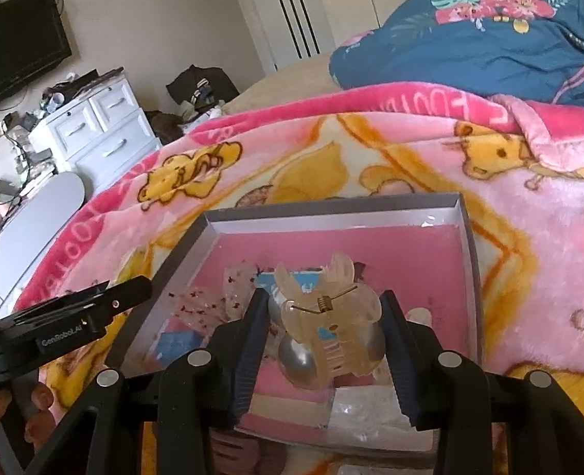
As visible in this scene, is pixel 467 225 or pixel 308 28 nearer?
pixel 467 225

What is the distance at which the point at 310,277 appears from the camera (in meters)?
0.29

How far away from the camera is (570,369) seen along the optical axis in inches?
5.38

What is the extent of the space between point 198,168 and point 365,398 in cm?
52.6

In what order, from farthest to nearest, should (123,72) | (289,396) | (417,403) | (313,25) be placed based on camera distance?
(313,25) → (123,72) → (289,396) → (417,403)

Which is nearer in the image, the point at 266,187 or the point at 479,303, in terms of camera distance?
the point at 479,303

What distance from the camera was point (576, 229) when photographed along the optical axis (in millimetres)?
202

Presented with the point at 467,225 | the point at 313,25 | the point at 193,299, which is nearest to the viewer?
the point at 467,225

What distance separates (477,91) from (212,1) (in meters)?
2.93

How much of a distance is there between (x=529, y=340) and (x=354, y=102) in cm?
47.4

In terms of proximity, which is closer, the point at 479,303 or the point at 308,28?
the point at 479,303

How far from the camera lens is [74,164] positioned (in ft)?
3.73

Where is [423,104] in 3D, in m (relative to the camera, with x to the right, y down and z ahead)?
(0.194, -0.200, 0.415)

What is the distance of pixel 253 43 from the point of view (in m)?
2.95

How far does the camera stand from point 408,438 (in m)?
0.13

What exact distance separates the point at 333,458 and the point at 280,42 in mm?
3523

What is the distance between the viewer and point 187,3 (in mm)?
2012

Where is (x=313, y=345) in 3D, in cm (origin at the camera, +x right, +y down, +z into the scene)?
(0.6, 3.5, 9.9)

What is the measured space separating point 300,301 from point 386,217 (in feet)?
0.74

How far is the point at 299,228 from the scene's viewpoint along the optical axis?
352 mm

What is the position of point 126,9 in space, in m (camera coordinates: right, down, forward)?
(-1.181, -1.497, 1.501)

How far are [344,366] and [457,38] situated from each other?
511 millimetres

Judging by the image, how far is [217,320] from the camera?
0.26m
